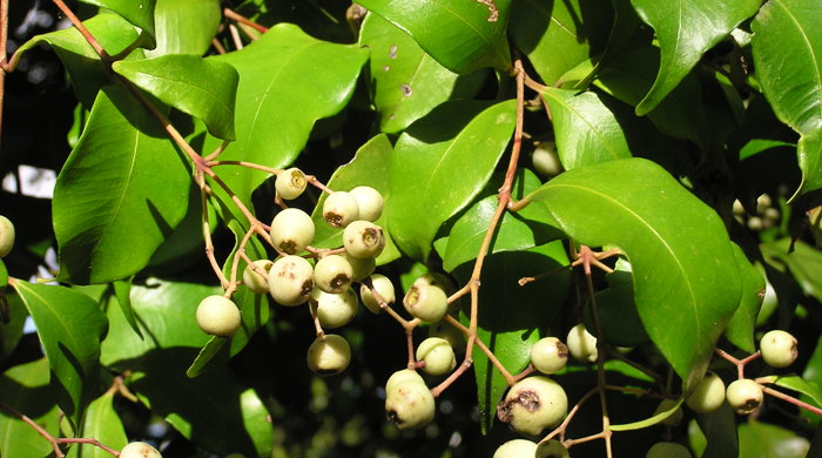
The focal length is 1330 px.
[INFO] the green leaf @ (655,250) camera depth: 0.271m.
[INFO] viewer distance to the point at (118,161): 0.306m.
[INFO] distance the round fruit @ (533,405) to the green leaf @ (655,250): 0.041m.
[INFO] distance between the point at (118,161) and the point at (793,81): 0.156m.
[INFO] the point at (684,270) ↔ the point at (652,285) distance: 0.008m.
